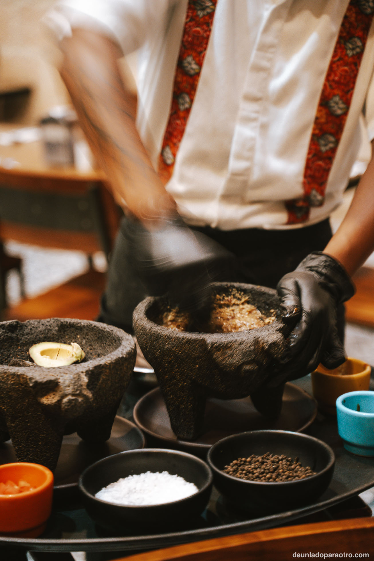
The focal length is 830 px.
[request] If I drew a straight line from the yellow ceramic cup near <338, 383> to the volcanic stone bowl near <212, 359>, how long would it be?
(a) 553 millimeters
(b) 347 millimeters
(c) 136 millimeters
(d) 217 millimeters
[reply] (d) 217 millimeters
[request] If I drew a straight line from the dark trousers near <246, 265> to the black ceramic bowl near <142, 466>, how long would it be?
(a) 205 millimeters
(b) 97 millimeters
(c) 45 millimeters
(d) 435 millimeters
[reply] (d) 435 millimeters
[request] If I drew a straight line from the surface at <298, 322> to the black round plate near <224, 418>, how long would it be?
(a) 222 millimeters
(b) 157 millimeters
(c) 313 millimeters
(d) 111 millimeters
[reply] (b) 157 millimeters
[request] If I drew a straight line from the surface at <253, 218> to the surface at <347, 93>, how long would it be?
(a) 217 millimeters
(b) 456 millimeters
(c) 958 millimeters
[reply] (a) 217 millimeters
